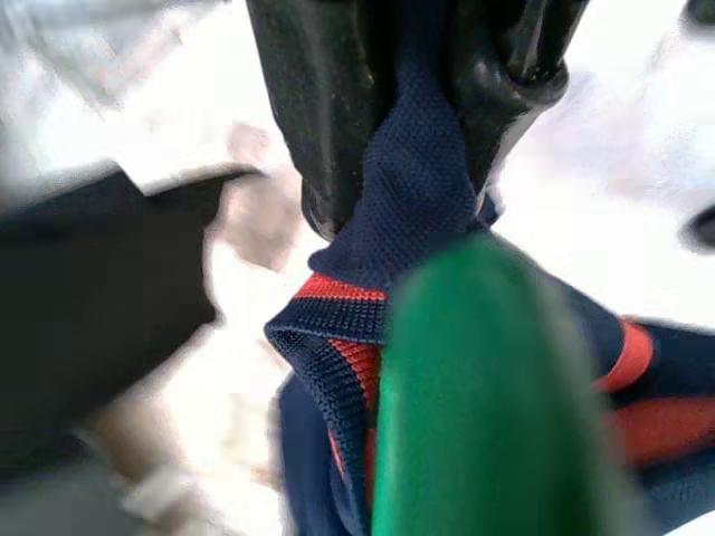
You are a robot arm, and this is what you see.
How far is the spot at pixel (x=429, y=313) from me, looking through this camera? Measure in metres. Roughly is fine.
0.08
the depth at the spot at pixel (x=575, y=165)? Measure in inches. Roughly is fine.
28
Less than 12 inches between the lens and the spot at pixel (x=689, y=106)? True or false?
false
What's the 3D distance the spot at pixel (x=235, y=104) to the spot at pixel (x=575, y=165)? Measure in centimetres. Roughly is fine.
66
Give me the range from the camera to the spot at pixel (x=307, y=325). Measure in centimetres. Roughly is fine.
7
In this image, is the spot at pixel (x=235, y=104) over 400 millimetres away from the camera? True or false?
true
